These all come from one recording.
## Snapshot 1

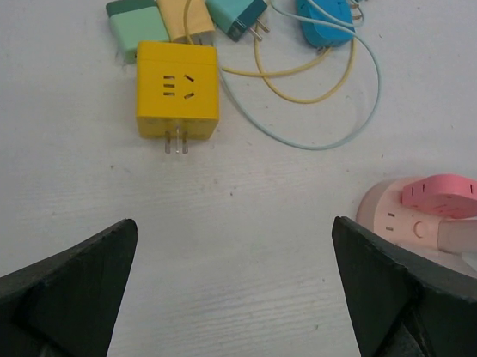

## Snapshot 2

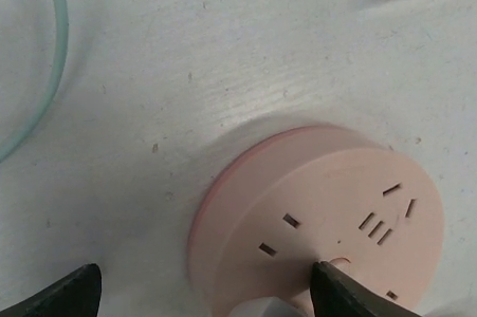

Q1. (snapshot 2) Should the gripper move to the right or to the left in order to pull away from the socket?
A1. Left.

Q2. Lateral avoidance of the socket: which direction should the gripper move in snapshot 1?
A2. Left.

